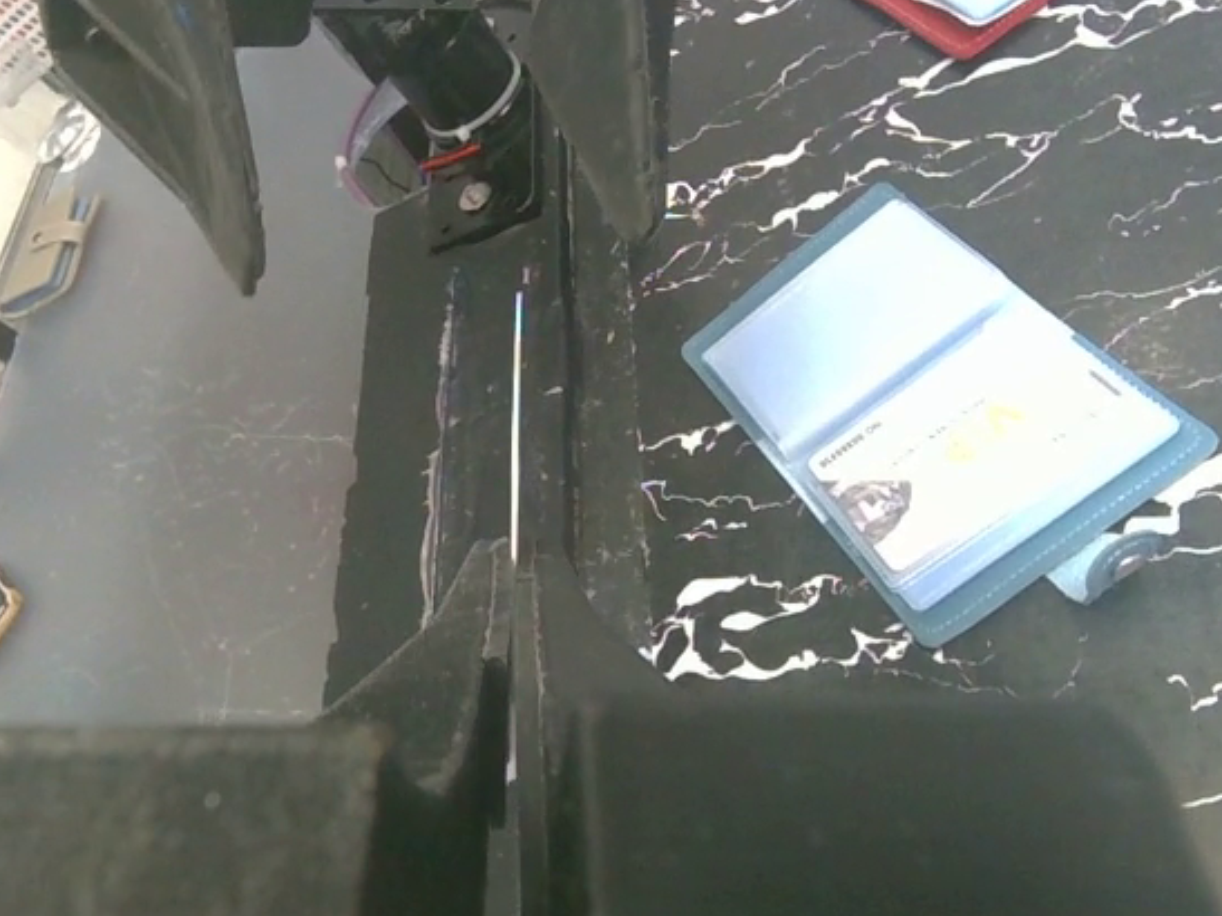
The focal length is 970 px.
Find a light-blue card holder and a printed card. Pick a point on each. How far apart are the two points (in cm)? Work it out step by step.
Light-blue card holder: pixel (946, 414), depth ≈ 32.1 cm
Printed card: pixel (923, 474), depth ≈ 31.6 cm
Gap in the image plane ≈ 2.2 cm
Depth gap = 32.1 - 31.6 = 0.5 cm
Straight-line distance = √(gap in the image plane² + depth gap²) = √(2.2² + 0.5²) = 2.3 cm
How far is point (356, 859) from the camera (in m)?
0.036
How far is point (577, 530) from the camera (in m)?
0.396
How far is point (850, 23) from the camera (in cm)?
44.7
